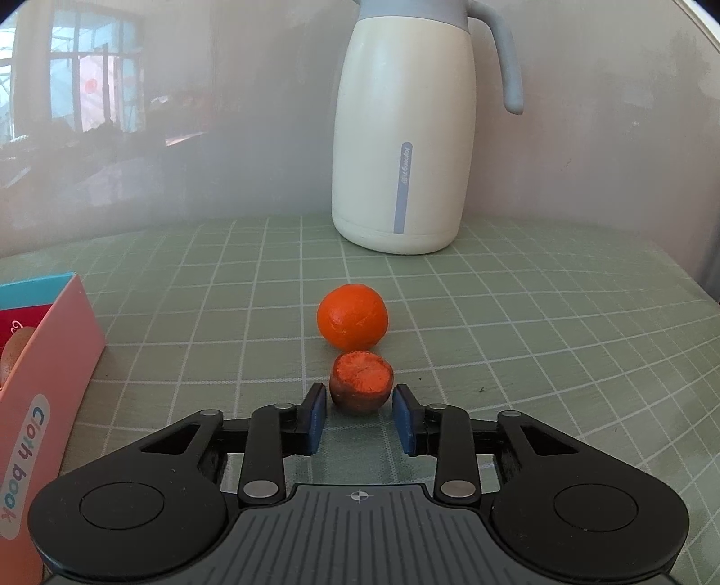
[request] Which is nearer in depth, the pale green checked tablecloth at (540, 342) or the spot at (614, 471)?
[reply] Looking at the pale green checked tablecloth at (540, 342) and the spot at (614, 471), the camera sits closer to the spot at (614, 471).
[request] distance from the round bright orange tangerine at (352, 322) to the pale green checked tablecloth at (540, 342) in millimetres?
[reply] The distance from the round bright orange tangerine at (352, 322) to the pale green checked tablecloth at (540, 342) is 134 mm.
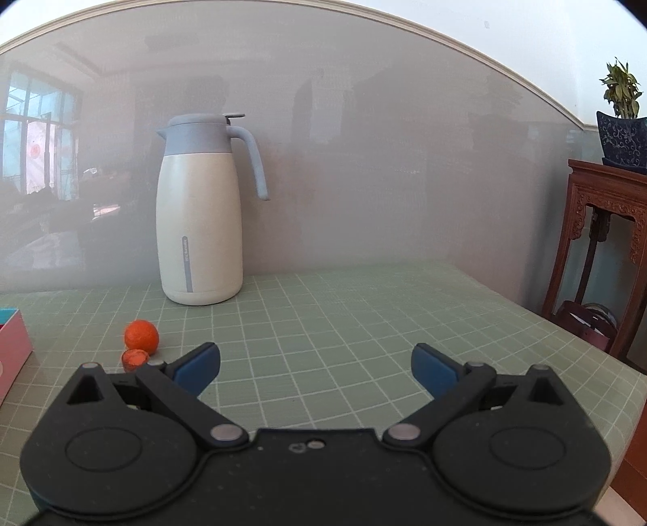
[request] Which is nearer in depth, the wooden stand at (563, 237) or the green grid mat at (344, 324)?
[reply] Looking at the wooden stand at (563, 237) and the green grid mat at (344, 324), the camera sits closer to the green grid mat.
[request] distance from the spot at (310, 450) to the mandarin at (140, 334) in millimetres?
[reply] The distance from the spot at (310, 450) to the mandarin at (140, 334) is 280 mm.
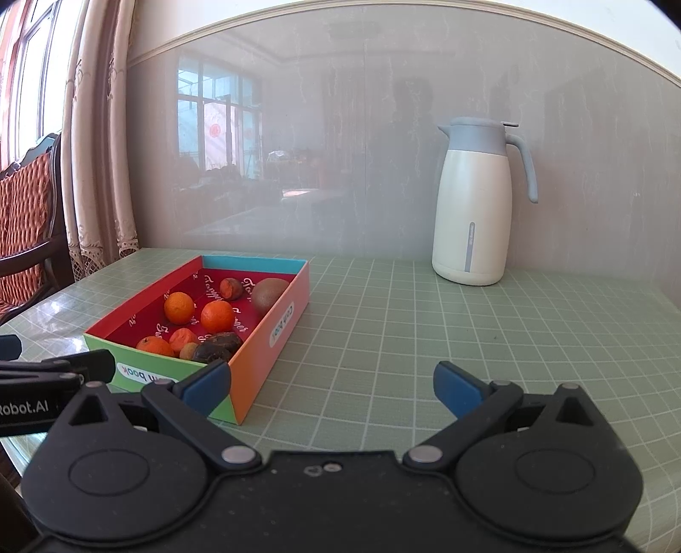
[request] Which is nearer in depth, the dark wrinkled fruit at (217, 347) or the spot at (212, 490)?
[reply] Looking at the dark wrinkled fruit at (217, 347) and the spot at (212, 490), the camera sits closer to the spot at (212, 490).
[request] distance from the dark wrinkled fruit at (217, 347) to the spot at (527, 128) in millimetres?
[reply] The distance from the dark wrinkled fruit at (217, 347) to the spot at (527, 128) is 608 mm.
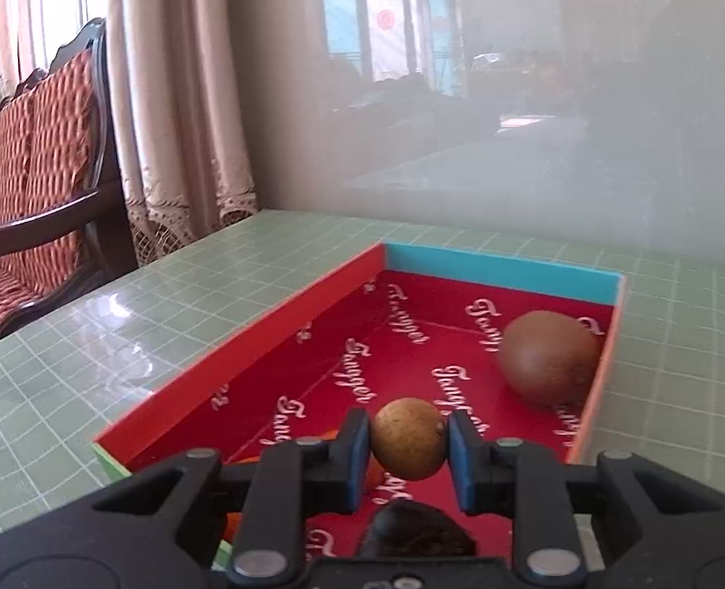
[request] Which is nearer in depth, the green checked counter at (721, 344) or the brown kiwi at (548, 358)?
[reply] Looking at the green checked counter at (721, 344) and the brown kiwi at (548, 358), the camera sits closer to the brown kiwi.
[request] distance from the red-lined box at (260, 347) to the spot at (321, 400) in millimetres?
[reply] The distance from the red-lined box at (260, 347) to the spot at (321, 400) is 50 mm.
